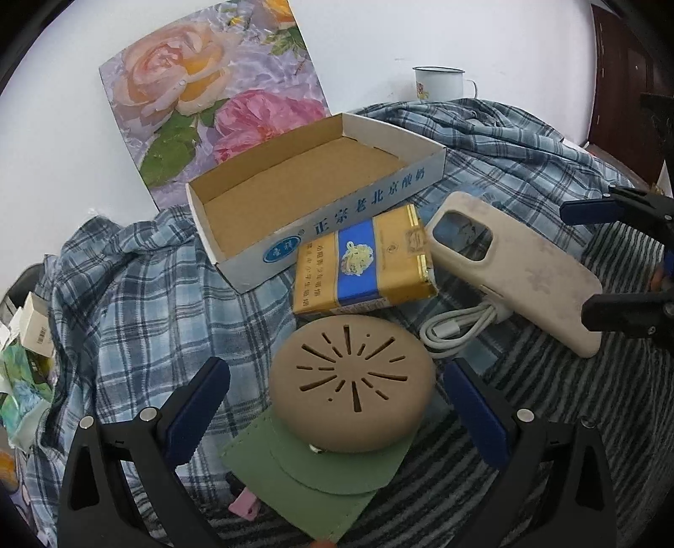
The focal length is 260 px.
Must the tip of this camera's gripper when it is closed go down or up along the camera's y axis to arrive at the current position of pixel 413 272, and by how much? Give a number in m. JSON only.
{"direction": "up", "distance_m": 0.041}

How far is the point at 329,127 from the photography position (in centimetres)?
32.3

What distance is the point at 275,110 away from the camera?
306 mm

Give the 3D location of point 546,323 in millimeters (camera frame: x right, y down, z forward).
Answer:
(123, 23, 114)

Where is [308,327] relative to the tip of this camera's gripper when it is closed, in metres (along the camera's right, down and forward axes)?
(-0.016, -0.011, 0.012)

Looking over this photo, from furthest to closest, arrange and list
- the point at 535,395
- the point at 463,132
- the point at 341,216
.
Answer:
the point at 463,132, the point at 341,216, the point at 535,395

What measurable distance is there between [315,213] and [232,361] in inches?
4.65

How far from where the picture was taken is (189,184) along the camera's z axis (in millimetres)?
263

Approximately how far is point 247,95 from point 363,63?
0.27 metres

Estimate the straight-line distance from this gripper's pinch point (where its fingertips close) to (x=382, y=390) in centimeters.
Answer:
3.3

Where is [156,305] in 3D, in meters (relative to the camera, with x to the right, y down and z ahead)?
(-0.177, 0.020, 0.209)

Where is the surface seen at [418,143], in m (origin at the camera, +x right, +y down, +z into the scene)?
(0.090, -0.157, 0.248)

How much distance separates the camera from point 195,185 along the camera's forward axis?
269 millimetres

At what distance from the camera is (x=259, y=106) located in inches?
11.57

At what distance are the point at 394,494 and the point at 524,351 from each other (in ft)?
0.34

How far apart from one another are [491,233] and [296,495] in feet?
0.61

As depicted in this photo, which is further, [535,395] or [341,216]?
[341,216]

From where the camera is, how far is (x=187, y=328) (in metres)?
0.19

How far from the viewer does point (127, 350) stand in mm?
176

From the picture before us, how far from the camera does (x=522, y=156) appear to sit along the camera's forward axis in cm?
24.8

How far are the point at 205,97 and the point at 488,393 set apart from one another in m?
0.42

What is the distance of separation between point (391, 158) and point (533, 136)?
232 mm

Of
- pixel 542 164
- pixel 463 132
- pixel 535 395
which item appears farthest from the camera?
pixel 463 132

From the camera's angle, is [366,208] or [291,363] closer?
[291,363]

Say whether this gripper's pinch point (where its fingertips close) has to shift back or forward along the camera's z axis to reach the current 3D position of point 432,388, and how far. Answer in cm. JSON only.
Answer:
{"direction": "back", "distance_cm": 2.0}

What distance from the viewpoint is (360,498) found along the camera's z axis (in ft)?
0.28
